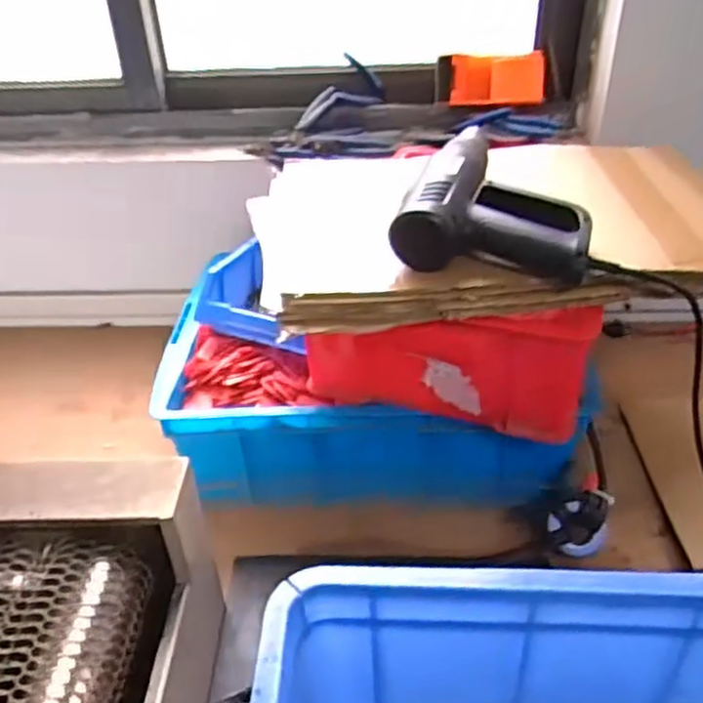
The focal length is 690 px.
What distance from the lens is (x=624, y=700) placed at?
0.57 meters

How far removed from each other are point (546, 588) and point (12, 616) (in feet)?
1.33

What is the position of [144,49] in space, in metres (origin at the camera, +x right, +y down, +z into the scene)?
(-0.317, -0.464, 1.064)

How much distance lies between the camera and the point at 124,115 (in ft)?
3.65

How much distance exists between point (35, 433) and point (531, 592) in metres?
0.82

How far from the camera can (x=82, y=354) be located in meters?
1.18

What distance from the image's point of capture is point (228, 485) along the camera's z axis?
2.648 feet

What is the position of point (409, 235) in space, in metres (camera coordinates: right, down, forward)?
(0.053, -0.107, 0.639)

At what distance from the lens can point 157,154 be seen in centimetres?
113.4

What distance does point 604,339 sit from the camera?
119.1 cm

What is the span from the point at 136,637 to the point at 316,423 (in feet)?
0.98

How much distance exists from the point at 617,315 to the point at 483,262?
2.081 feet

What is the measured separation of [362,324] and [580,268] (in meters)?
0.20

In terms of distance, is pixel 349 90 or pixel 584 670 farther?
pixel 349 90

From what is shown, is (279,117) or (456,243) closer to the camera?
(456,243)

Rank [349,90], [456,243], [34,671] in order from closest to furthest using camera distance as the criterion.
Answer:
[34,671] < [456,243] < [349,90]

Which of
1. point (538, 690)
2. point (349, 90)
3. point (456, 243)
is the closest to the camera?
point (538, 690)

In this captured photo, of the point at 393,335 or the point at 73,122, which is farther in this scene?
the point at 73,122

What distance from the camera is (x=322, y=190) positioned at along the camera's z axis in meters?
0.82

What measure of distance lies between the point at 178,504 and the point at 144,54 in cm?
77.2

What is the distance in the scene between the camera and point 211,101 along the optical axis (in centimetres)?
111.1

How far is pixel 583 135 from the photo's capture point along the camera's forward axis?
1043 mm

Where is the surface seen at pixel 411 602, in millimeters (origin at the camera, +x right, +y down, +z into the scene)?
(44, 184, 508)
